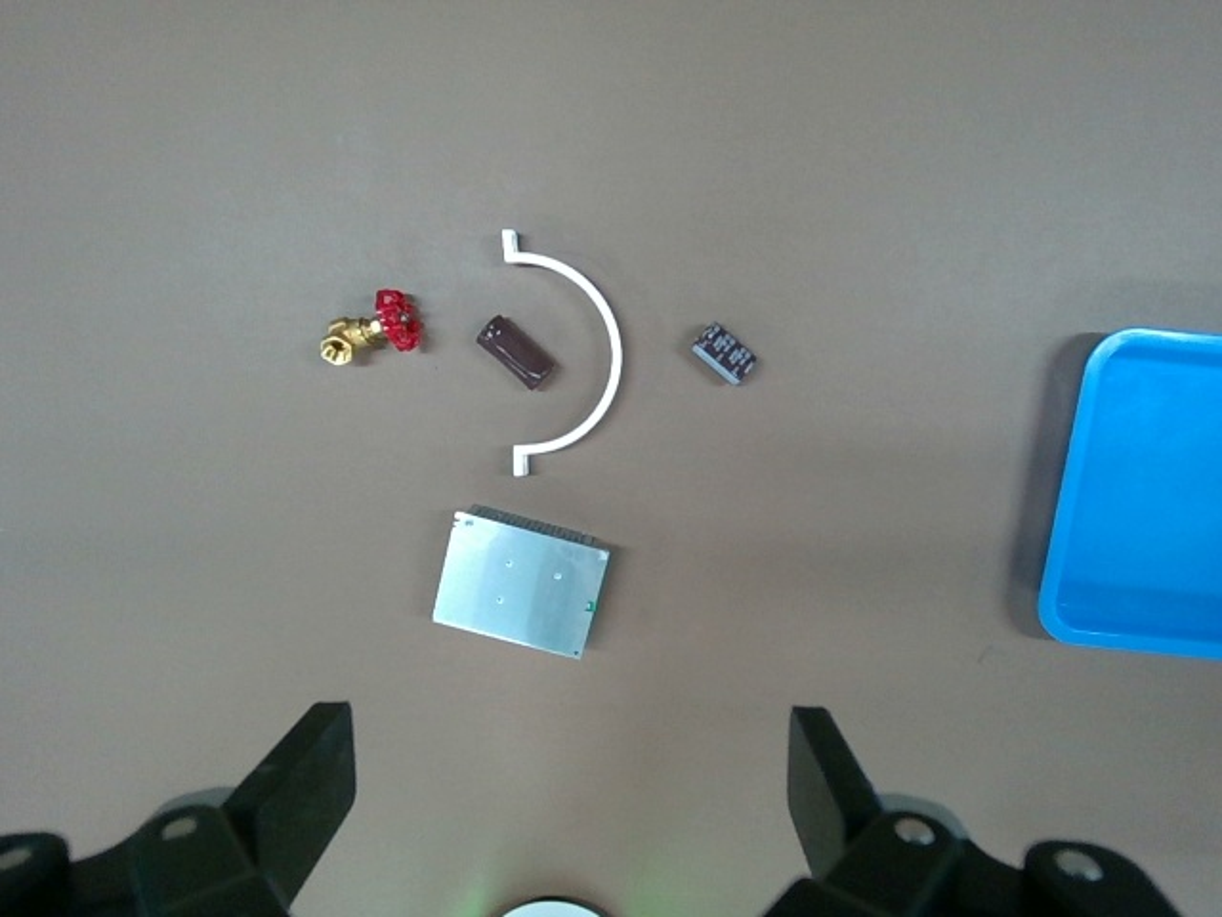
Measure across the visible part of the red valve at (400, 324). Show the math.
Actual size: about 4.7 cm
Opposite edges: (387, 291), (410, 348)
Size in the image = sqrt((410 - 387)^2 + (348 - 291)^2) = 61 px
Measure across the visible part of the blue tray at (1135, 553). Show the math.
Actual size: about 26.5 cm
Opposite edges: (1130, 329), (1130, 648)
Size in the image = 648 - 329 = 319 px
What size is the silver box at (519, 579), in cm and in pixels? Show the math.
Actual size: about 13.0 cm
Opposite edges: (445, 560), (597, 600)
Size in the image = sqrt((597 - 445)^2 + (600 - 560)^2) = 157 px
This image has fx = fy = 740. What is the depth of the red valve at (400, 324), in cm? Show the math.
Depth = focal length * actual size / size in the image = 740 * 4.7 / 61 = 57.0 cm
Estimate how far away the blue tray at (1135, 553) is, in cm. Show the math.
Depth = focal length * actual size / size in the image = 740 * 26.5 / 319 = 61.5 cm
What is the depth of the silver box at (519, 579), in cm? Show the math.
Depth = focal length * actual size / size in the image = 740 * 13.0 / 157 = 61.3 cm
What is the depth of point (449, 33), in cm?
57.9
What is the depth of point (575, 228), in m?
0.601
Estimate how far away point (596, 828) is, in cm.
68.9
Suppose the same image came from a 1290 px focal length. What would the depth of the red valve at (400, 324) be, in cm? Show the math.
Depth = focal length * actual size / size in the image = 1290 * 4.7 / 61 = 99.4 cm
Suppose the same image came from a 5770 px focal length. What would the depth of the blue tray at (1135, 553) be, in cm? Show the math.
Depth = focal length * actual size / size in the image = 5770 * 26.5 / 319 = 479.3 cm
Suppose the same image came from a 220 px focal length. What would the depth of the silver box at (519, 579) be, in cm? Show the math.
Depth = focal length * actual size / size in the image = 220 * 13.0 / 157 = 18.2 cm
